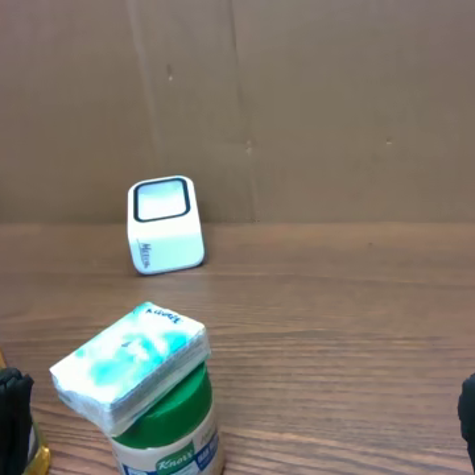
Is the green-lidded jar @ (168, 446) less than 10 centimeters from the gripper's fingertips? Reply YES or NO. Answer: NO.
